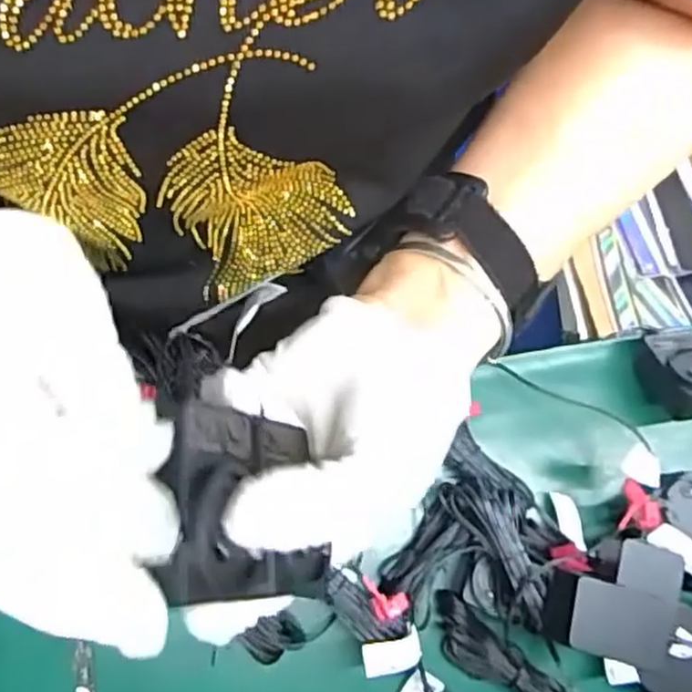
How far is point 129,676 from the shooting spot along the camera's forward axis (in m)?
0.460

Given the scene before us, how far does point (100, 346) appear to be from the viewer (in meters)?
0.214

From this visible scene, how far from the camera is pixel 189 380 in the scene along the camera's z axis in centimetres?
23.2

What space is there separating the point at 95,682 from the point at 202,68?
408mm

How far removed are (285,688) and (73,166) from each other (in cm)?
38.6

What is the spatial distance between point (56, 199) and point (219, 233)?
0.070 meters

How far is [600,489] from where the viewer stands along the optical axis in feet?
1.784

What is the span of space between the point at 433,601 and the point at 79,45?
0.424 metres

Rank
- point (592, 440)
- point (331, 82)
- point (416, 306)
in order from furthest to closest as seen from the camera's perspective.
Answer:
point (592, 440) → point (416, 306) → point (331, 82)

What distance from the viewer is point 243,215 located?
271 millimetres

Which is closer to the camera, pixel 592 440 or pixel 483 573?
pixel 483 573

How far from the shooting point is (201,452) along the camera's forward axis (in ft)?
0.691

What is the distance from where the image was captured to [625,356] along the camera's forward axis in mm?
578

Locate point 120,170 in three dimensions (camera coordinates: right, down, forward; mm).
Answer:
(-72, -56, 217)

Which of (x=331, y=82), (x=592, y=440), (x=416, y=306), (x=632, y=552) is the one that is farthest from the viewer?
(x=592, y=440)

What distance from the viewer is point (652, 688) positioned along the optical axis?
0.483 m

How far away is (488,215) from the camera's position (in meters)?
0.289

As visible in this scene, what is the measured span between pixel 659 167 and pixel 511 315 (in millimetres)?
117

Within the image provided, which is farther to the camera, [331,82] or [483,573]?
[483,573]

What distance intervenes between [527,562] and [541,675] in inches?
2.87

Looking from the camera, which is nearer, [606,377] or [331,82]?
[331,82]

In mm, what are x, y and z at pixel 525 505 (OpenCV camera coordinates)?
(119, 106, 519)

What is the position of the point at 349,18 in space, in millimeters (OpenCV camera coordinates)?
(0, -84, 177)
